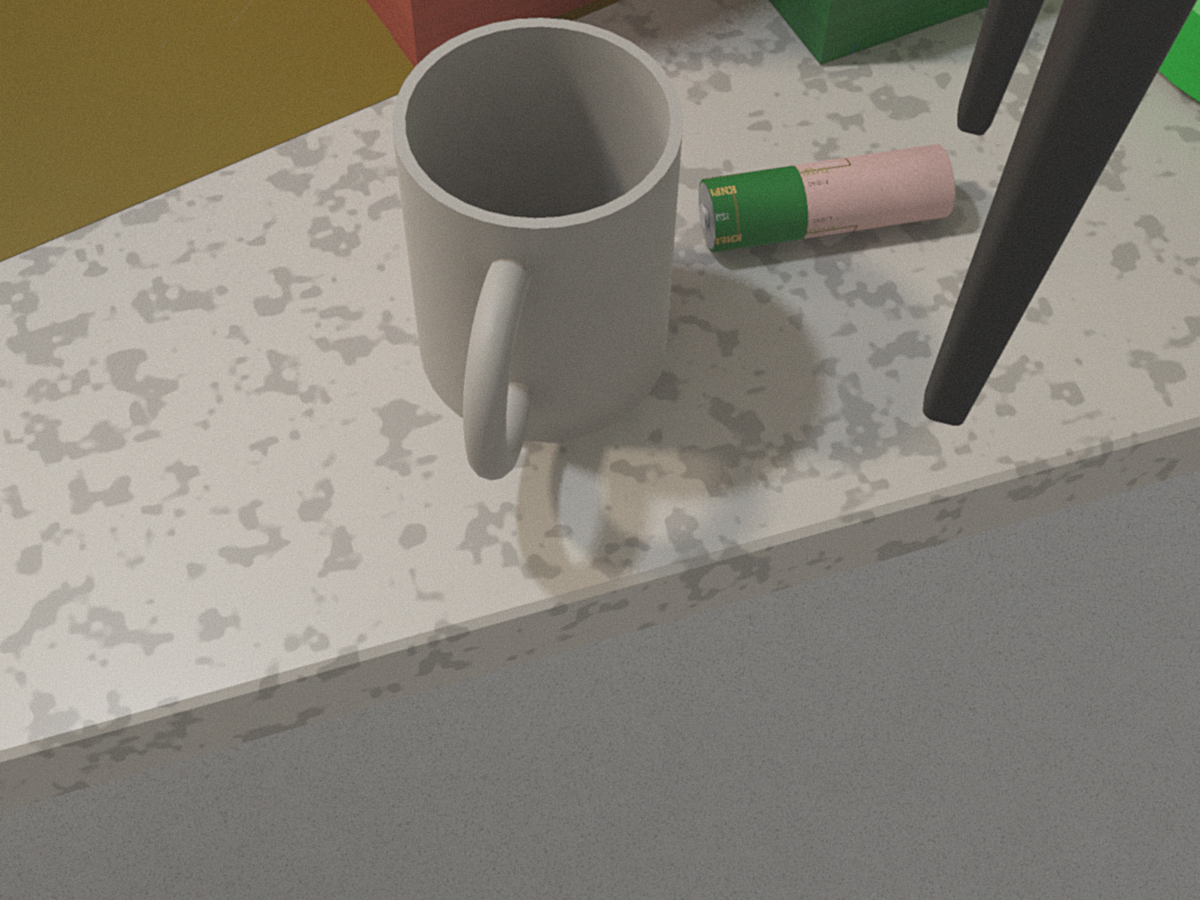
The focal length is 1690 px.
Do you think the mug near (568,275) or the battery near (826,197) is closer to the camera?
Answer:
the mug
Could you estimate how far the surface at (622,139) is from the camera?
Answer:
about 17.1 in
how far the surface at (586,180) from the mug near (568,275)
Answer:
about 2.8 in
How far off is the surface at (622,139) from the battery near (826,197)?
Answer:
about 2.7 in
